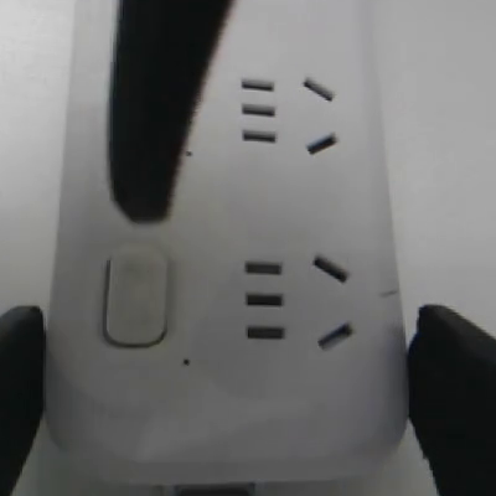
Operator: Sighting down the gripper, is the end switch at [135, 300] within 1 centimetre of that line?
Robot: nope
